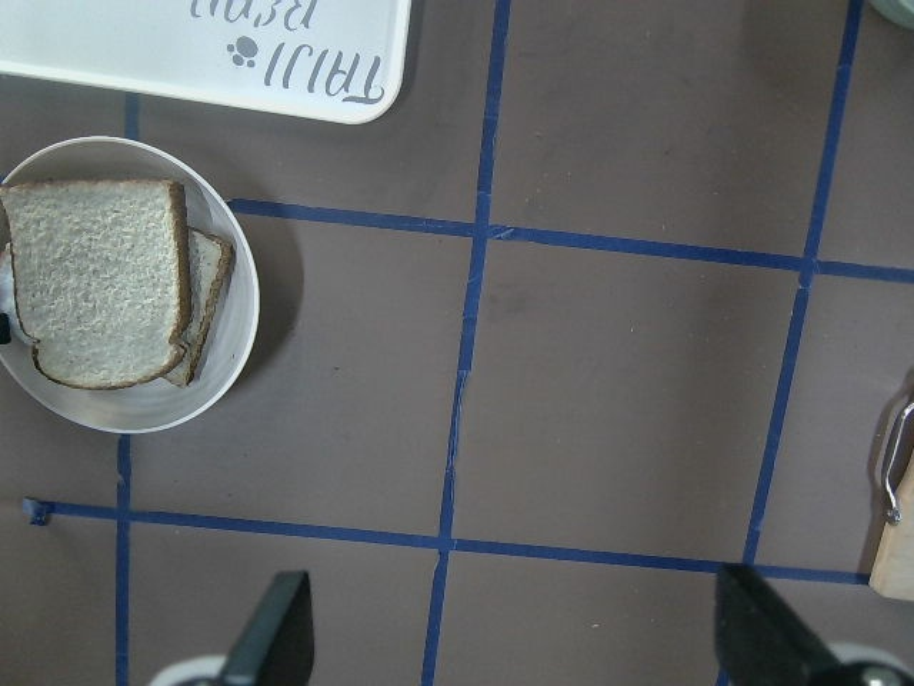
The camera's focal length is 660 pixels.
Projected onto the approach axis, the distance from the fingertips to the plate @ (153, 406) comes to 30.9 cm.
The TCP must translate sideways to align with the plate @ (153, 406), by 23.0 cm to the left.
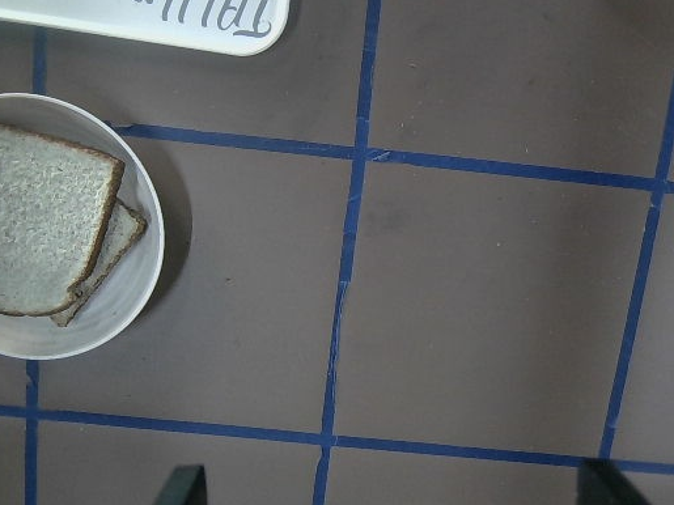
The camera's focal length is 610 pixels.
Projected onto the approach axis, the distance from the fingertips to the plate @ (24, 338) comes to 31.1 cm.
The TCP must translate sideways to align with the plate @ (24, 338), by 26.2 cm to the left.
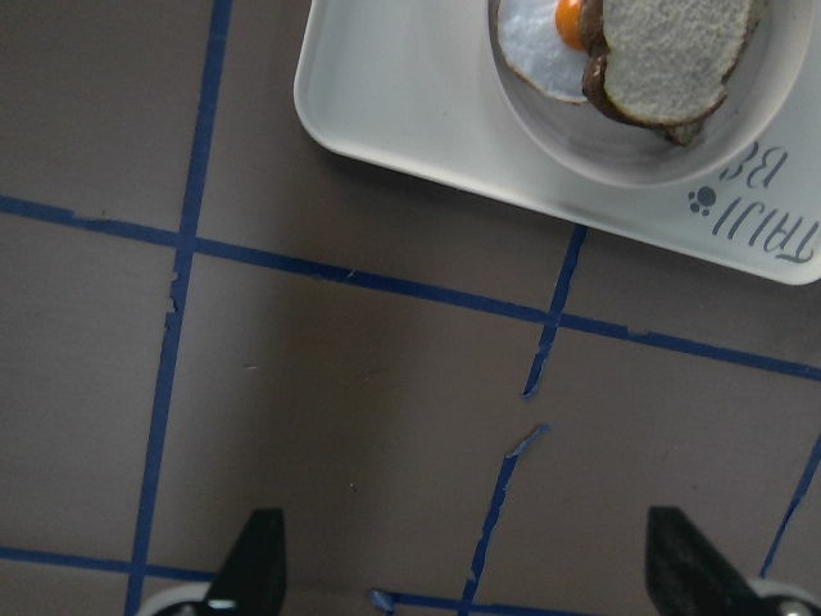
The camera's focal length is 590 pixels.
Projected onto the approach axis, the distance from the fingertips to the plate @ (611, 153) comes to 23.5 cm.
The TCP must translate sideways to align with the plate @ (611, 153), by 11.1 cm to the right.
